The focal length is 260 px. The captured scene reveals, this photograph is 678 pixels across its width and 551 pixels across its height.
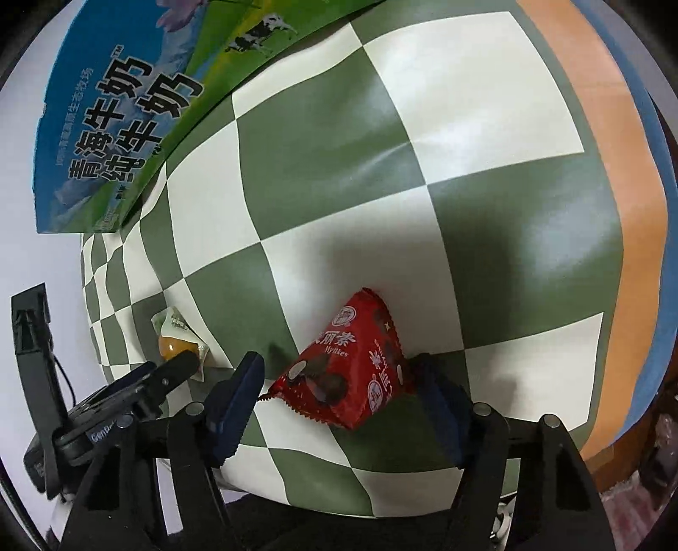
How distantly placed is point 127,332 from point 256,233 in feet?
0.872

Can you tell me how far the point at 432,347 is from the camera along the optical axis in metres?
0.100

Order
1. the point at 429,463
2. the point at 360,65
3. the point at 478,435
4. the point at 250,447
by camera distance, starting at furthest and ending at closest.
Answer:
the point at 250,447 → the point at 429,463 → the point at 360,65 → the point at 478,435

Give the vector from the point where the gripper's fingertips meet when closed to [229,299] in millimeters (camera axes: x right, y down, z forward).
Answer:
(-64, -29, 15)

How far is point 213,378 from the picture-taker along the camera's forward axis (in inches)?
7.12

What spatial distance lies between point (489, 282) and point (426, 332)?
32 mm

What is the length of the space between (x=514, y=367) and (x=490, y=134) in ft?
0.306

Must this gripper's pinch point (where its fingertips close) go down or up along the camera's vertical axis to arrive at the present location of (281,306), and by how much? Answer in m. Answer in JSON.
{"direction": "up", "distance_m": 0.027}

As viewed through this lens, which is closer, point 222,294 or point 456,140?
point 456,140

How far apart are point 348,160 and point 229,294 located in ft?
0.321

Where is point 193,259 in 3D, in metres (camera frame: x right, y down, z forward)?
(-0.096, -0.018, 0.154)

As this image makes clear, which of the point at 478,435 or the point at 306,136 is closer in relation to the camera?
the point at 478,435

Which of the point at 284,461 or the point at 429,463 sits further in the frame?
the point at 284,461

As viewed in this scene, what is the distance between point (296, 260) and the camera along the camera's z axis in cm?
11.6

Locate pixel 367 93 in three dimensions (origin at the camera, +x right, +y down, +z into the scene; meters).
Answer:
(0.012, -0.081, 0.087)

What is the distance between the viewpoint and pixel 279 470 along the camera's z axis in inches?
6.47

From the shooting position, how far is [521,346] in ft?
0.279

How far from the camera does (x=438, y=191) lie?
0.087m

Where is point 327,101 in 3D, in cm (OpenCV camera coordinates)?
(-0.5, -8.2, 9.5)

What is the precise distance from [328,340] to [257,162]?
0.301 ft

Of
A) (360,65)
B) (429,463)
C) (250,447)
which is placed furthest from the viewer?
(250,447)

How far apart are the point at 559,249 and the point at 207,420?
137 millimetres

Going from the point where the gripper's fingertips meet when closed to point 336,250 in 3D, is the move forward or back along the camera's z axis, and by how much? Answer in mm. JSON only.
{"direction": "back", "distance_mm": 23}

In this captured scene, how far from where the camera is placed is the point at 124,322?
0.244 m

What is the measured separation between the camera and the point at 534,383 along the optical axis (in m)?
0.084

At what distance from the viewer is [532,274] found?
3.09 inches

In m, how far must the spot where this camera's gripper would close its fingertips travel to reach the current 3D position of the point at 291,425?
0.064
